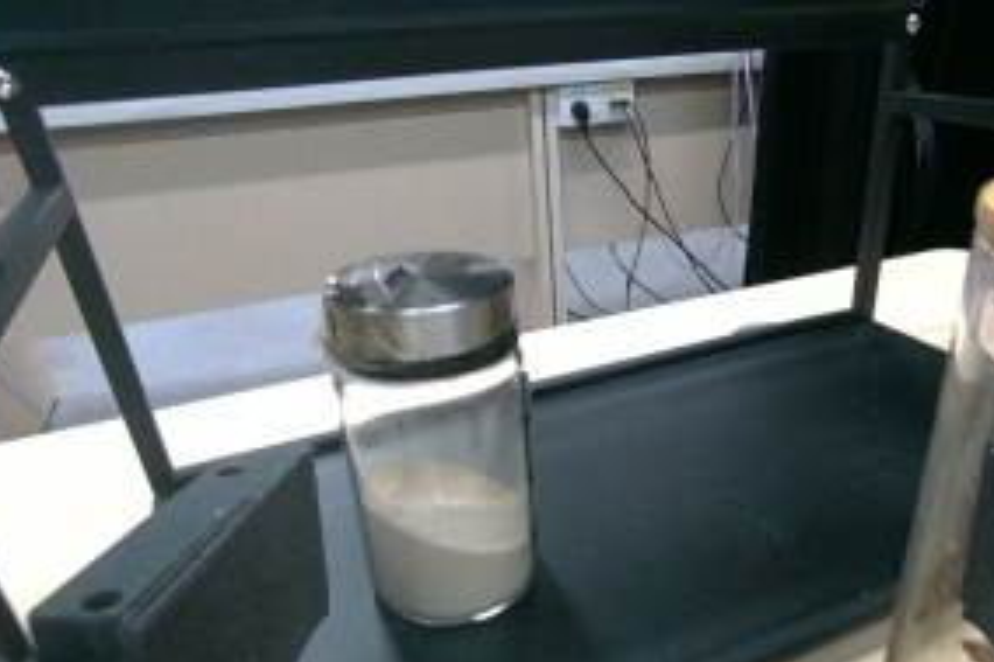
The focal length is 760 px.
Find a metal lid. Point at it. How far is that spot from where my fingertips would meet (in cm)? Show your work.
Where the fingertips would meet: at (648, 471), depth: about 11.4 cm
Metal lid: at (418, 306), depth: about 19.7 cm
Ahead = object depth - fingertip depth = 19.7 - 11.4 = 8.3 cm
Right of the fingertips: about -5.2 cm
Down from the fingertips: about -3.7 cm
Total distance = sqrt(ahead^2 + right^2 + down^2) = sqrt(8.3^2 + (-5.2)^2 + (-3.7)^2) = 10.5 cm
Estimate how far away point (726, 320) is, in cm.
49.9
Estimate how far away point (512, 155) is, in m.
1.580
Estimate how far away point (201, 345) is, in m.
2.150
